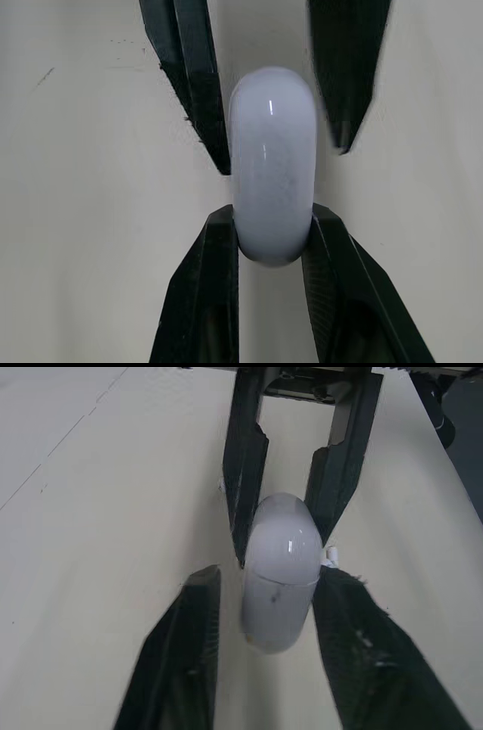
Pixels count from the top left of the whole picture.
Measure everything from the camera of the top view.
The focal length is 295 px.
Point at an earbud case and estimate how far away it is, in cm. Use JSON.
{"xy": [271, 143], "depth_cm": 6.7}
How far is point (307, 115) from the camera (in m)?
0.07
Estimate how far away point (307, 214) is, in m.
0.07
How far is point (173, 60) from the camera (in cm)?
7.0
